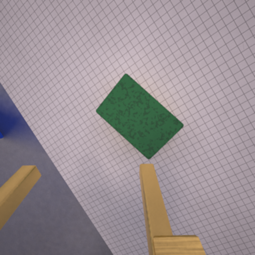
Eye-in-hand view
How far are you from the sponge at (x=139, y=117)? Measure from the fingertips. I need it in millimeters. around 80 mm
